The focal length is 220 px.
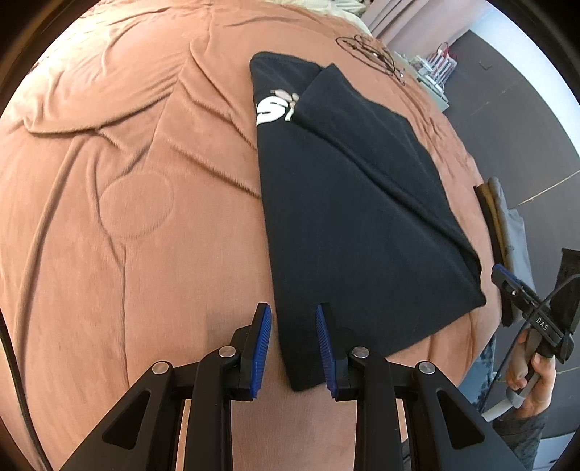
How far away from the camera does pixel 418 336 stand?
0.170 metres

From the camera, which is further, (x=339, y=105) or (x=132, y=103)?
(x=339, y=105)

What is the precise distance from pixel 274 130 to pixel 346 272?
0.410 feet

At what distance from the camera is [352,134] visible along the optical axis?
19.6 centimetres

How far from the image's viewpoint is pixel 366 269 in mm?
163

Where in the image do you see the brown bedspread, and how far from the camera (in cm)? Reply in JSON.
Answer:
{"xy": [127, 253], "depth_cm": 11.1}

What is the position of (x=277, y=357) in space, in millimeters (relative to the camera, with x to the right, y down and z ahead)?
(-9, 66, 128)

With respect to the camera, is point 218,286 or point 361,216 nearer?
point 218,286

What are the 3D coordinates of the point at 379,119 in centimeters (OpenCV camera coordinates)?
(11.3, -16.9, 23.6)

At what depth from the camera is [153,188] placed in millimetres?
130

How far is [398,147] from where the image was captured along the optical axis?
0.742 ft

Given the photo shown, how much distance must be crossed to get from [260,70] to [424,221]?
252 mm

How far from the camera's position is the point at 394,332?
160 millimetres

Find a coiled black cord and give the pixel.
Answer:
(369,50)

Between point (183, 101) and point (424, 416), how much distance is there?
270 mm

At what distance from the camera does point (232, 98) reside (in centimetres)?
18.4

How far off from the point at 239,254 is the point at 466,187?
0.531m

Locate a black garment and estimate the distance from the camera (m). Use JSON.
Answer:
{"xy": [355, 225], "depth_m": 0.169}

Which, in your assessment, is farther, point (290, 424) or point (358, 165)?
point (358, 165)

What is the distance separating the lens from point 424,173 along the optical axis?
23.4 cm
